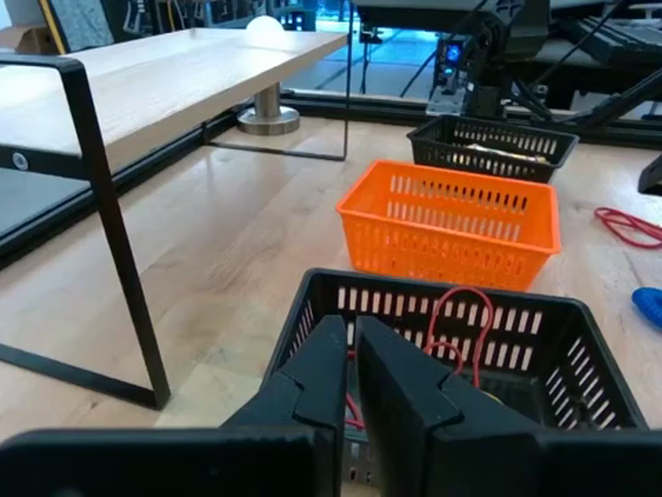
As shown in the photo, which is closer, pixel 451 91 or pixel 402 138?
pixel 402 138

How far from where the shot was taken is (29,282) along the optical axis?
345 millimetres

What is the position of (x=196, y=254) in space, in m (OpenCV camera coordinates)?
(-0.118, 0.005, 0.385)

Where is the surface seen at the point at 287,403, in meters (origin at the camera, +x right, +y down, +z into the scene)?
(-0.006, 0.022, 0.063)

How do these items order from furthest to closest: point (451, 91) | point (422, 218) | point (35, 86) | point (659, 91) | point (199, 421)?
point (451, 91) → point (659, 91) → point (422, 218) → point (35, 86) → point (199, 421)

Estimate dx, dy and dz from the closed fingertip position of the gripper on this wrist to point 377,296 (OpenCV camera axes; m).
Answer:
(0.024, 0.009, 0.164)

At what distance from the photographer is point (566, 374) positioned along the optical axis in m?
0.242

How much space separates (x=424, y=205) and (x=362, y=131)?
30.8 centimetres

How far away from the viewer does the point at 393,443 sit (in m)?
0.076

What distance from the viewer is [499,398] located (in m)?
0.258

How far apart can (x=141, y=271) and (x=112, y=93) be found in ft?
0.508

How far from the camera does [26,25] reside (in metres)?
4.468

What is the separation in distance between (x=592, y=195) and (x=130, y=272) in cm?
49.1

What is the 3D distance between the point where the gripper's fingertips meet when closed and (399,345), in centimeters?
2.5

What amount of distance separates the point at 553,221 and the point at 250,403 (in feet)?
1.018

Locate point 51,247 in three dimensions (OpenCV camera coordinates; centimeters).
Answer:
(-25.4, -0.1, 39.0)

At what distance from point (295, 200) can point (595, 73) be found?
690 mm

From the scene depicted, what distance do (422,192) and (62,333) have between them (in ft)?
1.027

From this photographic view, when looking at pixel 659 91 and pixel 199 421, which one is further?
pixel 659 91

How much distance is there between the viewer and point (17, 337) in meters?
0.292

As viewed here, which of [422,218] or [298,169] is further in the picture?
[298,169]

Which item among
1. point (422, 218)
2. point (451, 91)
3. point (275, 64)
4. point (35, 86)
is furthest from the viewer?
point (451, 91)

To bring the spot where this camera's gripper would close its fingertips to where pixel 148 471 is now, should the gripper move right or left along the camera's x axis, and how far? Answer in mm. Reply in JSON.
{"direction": "left", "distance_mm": 19}

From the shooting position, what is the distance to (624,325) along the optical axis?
32.0cm

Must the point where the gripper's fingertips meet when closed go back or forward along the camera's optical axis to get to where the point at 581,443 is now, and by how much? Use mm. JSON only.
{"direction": "back", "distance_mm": 74}

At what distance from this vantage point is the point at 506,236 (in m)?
0.397

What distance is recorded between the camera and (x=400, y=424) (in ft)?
0.238
